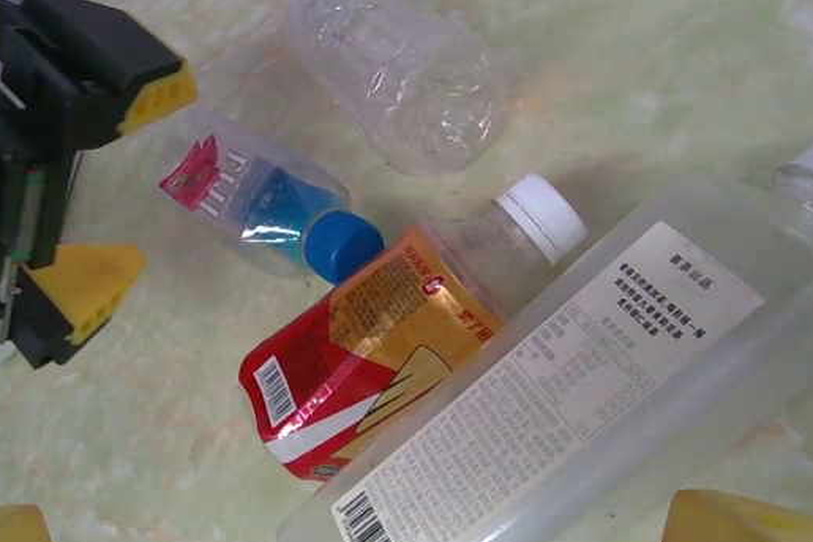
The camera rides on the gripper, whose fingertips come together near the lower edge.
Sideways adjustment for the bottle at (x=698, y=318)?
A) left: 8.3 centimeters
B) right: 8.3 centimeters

B) right: 8.3 centimeters

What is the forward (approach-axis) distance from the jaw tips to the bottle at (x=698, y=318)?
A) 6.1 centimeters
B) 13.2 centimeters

A) 6.1 centimeters

